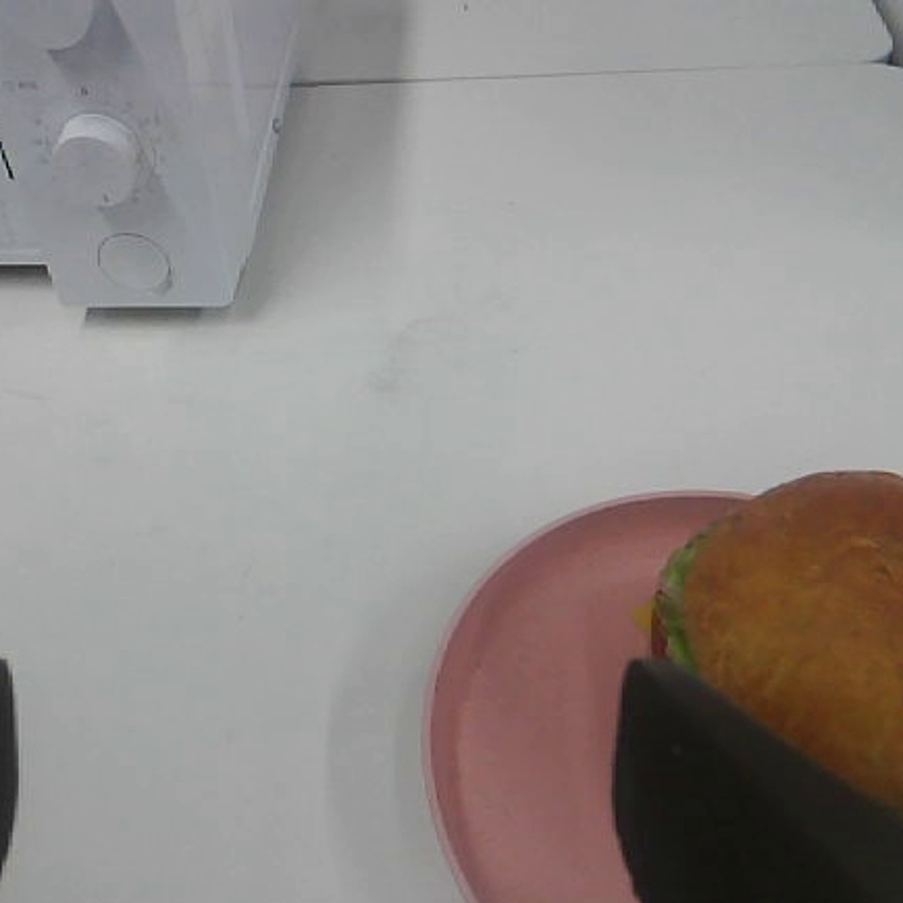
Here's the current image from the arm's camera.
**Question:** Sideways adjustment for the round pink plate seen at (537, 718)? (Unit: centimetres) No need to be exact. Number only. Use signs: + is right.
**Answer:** 8

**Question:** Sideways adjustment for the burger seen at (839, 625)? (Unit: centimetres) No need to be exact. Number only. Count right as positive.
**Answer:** 13

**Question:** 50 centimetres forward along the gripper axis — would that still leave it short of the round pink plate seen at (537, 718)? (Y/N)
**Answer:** N.

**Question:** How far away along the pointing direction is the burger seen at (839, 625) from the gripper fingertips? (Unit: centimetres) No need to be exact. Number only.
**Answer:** 12

